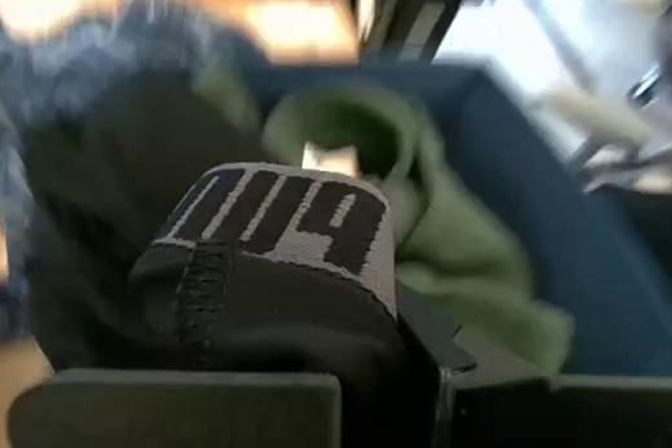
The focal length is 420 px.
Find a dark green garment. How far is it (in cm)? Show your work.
Location: (459, 256)
Opposite edges: (309, 91), (567, 349)
Size in the image = sqrt((567 - 309)^2 + (349 - 91)^2) = 365 px
Physical size: about 24.7 cm
Distance = focal length * physical size / size in the image = 420 * 24.7 / 365 = 28.4 cm
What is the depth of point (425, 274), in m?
0.278
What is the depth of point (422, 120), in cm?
30.5
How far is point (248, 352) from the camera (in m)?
0.065
